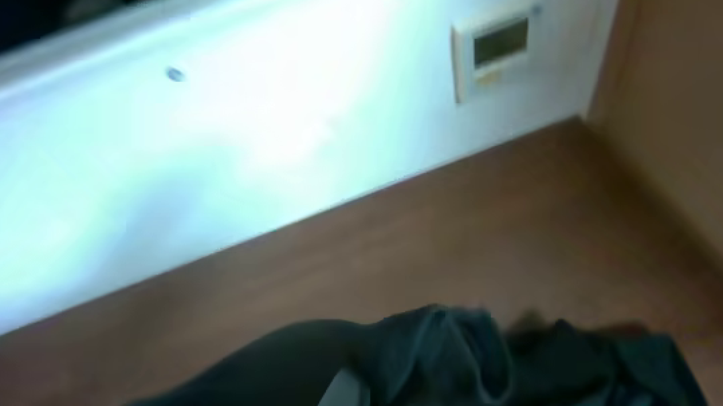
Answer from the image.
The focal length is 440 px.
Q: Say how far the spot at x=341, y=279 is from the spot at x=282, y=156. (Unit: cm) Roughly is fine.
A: 21 centimeters
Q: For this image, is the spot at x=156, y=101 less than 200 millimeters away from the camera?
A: no
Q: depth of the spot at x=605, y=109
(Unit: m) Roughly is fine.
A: 0.72 meters
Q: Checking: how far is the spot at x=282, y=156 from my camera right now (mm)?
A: 655 millimeters
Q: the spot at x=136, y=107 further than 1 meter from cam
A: no
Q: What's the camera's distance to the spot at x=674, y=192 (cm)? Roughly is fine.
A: 62 centimeters
